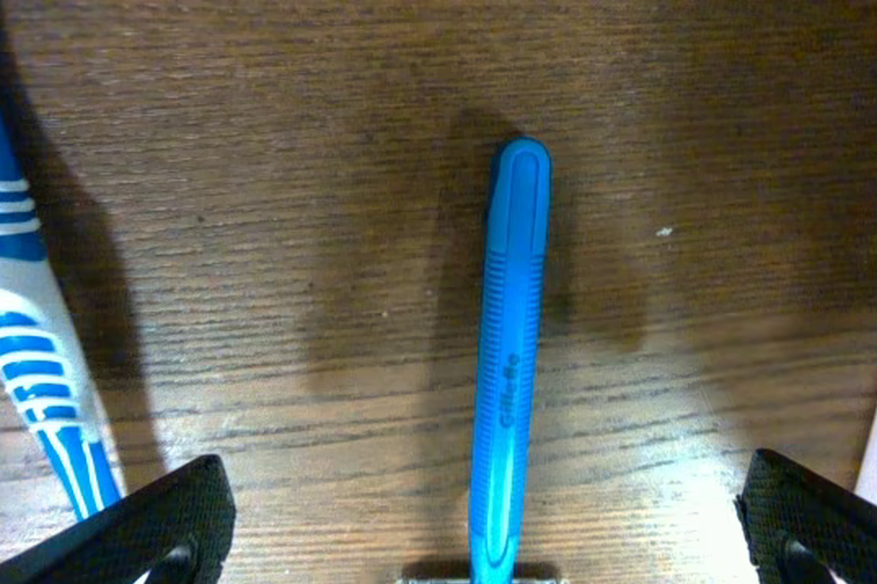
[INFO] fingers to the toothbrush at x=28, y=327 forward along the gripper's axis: 0.3 inches
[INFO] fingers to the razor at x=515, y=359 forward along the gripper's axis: 0.5 inches
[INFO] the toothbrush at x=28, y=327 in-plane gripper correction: left by 3.2 inches and up by 1.1 inches
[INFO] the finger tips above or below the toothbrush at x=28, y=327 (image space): below
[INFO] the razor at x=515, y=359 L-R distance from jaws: right by 0.2 inches
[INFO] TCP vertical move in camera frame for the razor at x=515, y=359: up
